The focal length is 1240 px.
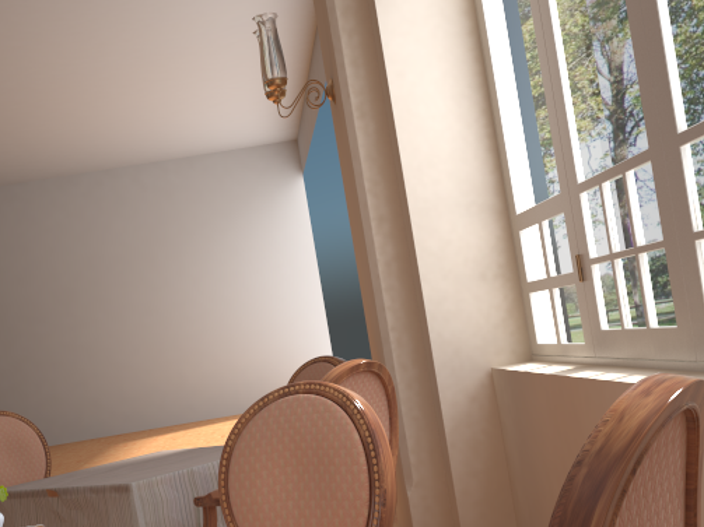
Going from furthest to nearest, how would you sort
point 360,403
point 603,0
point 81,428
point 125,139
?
point 81,428 → point 125,139 → point 603,0 → point 360,403

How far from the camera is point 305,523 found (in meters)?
2.36

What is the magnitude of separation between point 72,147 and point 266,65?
12.3 m

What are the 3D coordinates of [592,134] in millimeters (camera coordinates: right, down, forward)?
(634, -337, 3327)

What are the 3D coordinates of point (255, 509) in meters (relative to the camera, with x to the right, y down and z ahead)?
(-0.19, 0.48, 2.41)

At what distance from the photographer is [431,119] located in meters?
4.46

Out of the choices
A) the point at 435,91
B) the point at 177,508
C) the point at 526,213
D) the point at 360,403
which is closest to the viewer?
the point at 360,403

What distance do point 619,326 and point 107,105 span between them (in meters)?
11.7

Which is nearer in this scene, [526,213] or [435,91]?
[526,213]

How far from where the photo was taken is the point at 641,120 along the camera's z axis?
2925 millimetres

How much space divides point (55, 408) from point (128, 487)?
51.1ft

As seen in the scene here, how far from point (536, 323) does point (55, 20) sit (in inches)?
292

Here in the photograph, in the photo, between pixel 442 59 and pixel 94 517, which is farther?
pixel 442 59

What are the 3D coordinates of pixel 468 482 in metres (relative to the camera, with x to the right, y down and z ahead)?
(0.41, 0.78, 4.39)

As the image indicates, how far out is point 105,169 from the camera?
62.0ft

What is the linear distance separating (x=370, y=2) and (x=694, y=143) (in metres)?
2.19

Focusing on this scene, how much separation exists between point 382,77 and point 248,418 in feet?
7.68

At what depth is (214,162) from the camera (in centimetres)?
1901

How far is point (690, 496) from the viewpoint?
1.30 meters

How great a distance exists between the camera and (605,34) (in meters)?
3.10

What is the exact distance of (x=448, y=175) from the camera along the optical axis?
14.6 feet

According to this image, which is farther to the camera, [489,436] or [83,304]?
[83,304]

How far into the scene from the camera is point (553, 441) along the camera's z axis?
3.60 meters
